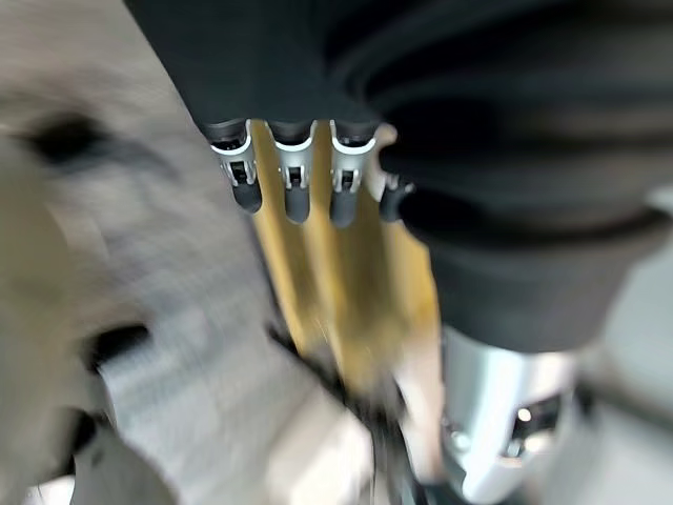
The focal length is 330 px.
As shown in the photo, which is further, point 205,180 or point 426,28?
point 205,180

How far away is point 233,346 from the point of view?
2.649 ft

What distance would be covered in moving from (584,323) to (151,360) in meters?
0.768

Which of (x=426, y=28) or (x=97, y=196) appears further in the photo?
(x=97, y=196)

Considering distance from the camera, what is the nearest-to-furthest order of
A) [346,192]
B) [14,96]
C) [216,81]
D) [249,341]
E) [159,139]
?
[216,81], [346,192], [14,96], [159,139], [249,341]

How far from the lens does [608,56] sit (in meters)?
0.044

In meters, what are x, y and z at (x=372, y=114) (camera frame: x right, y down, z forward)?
(0.007, -0.035, 0.073)

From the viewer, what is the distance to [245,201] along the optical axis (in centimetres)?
18.2

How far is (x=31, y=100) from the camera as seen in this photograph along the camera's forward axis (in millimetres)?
481

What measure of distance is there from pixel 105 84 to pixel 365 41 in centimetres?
67.7

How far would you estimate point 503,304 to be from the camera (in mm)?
108

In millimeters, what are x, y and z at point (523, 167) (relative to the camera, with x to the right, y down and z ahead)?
(39, -23, 70)

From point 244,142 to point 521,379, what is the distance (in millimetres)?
145

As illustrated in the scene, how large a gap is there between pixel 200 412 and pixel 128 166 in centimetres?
56.1

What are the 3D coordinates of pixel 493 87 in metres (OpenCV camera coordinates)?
(0.029, -0.036, 0.064)

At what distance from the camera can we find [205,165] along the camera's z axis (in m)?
0.666

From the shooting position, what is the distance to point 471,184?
79 millimetres

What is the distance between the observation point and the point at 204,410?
2.604 feet

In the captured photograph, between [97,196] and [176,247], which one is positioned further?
[176,247]

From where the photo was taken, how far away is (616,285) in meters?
0.100

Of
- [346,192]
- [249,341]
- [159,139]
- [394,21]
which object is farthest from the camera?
[249,341]

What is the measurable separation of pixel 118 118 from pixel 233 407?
67.9 centimetres

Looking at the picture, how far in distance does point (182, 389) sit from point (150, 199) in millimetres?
422
